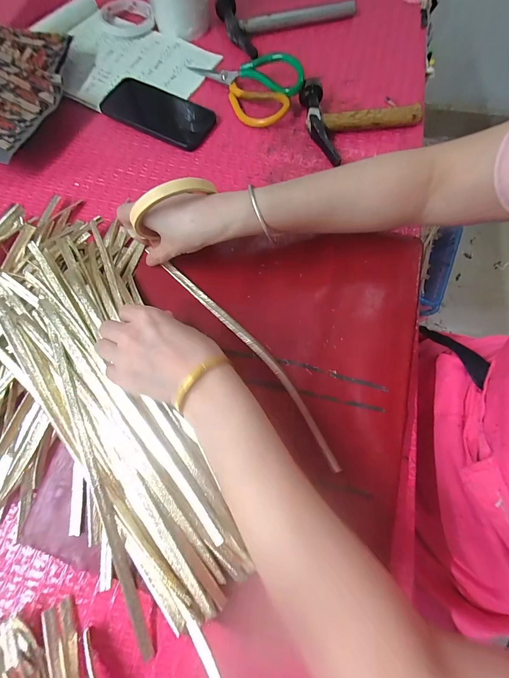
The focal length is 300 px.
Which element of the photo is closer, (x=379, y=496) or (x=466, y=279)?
(x=379, y=496)

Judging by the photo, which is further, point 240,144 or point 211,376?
point 240,144

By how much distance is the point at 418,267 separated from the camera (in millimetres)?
332

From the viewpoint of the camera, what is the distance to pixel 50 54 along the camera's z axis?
1.426ft

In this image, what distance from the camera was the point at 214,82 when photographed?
0.47 m

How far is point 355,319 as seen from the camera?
12.42 inches

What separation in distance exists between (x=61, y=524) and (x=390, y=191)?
0.41m

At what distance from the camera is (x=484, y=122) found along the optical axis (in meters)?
1.47

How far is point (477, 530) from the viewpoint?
0.979 ft

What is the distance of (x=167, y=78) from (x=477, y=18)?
107.5cm

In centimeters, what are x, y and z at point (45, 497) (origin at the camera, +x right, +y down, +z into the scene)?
(-18.6, 14.1, 26.7)

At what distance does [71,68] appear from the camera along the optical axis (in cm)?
49.0

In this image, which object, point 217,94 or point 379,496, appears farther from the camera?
point 217,94

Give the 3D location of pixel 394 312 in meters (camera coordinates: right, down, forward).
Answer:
(0.148, -0.028, 0.318)

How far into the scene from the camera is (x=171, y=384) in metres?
0.22

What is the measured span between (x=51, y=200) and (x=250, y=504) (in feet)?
1.45

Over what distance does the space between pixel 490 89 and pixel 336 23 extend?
1117 millimetres

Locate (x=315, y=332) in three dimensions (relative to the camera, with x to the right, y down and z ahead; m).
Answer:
(0.063, -0.007, 0.310)

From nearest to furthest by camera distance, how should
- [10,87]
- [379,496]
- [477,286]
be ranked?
[379,496], [10,87], [477,286]

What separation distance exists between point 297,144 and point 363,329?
29.2cm

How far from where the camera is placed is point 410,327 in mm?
316

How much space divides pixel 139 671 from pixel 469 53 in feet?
5.40

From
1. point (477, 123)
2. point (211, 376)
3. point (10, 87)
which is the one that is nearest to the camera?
point (211, 376)
